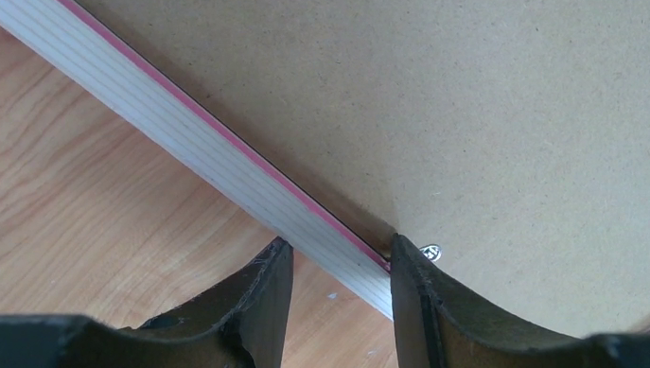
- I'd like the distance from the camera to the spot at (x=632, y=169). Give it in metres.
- 0.150 m.
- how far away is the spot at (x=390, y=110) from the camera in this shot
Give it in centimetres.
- 13.3 cm.
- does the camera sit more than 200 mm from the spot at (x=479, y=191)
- Nope.
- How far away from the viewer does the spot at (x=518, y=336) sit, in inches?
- 2.4 in.
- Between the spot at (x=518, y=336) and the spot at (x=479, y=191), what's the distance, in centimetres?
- 9.4 cm.
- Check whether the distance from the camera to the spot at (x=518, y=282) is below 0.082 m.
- Nope.
